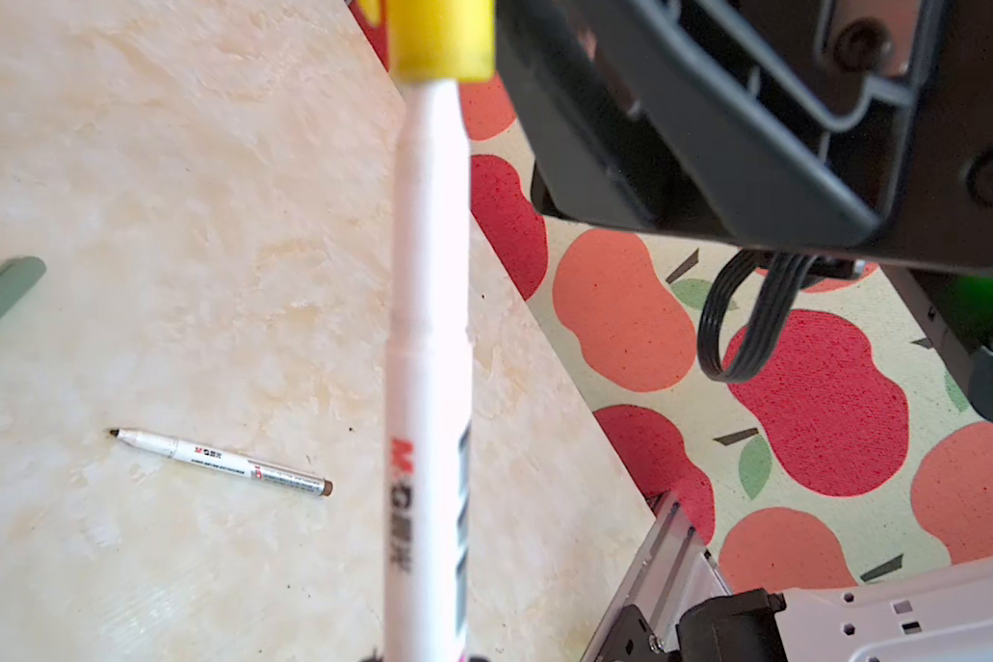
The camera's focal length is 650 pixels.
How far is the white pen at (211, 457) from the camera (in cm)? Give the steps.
Actual size ≈ 13.0 cm
Edge pixels: (108, 431), (332, 488)
Size in the image = sqrt((332 - 108)^2 + (488 - 431)^2) = 231 px
Depth = focal length * actual size / size in the image = 650 * 13.0 / 231 = 36.6 cm
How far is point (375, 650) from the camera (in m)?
0.371
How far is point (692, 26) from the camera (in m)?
0.077
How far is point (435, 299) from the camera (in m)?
0.069
